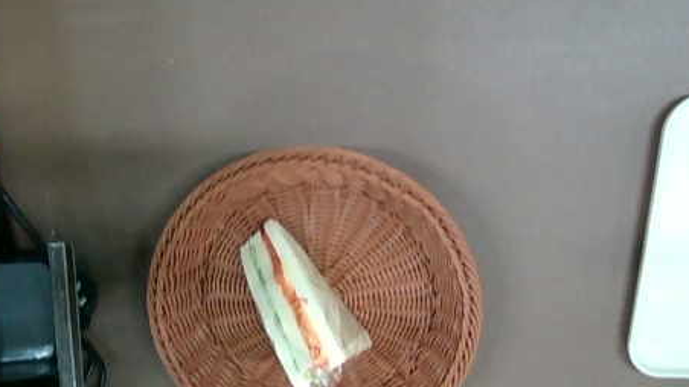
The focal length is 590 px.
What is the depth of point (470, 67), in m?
0.50
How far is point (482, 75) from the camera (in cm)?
50.1
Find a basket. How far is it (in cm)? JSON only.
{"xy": [383, 241], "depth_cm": 53.2}
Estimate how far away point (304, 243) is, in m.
0.54
